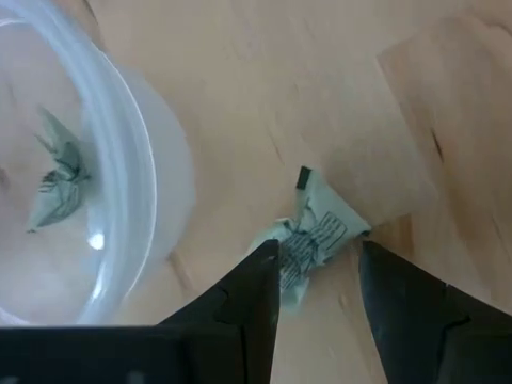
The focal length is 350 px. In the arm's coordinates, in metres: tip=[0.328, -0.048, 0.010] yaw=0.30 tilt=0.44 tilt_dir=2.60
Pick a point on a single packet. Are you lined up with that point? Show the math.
Single packet: at (308, 237)
Going straight down, the gripper lands at: (321, 254)
Offset right in the image ≈ -0.004 m
Offset up in the image ≈ 0.007 m
Image right, in the arm's axes = (cos(yaw), sin(yaw)) = (cos(0.30), sin(0.30)) = (0.955, 0.296)
Image up, in the arm's axes = (-sin(yaw), cos(yaw)) = (-0.296, 0.955)
Move = offset right * image right + offset up * image up = -0.004 * (0.955, 0.296) + 0.007 * (-0.296, 0.955) = (-0.006, 0.006) m
Goal = tip + move = (0.328, -0.048) + (-0.006, 0.006) = (0.322, -0.042) m
Length of the move = sqrt((-0.006)^2 + 0.006^2) = 0.008 m
Lined up (within 0.02 m)? 0.008 < 0.02, so yes
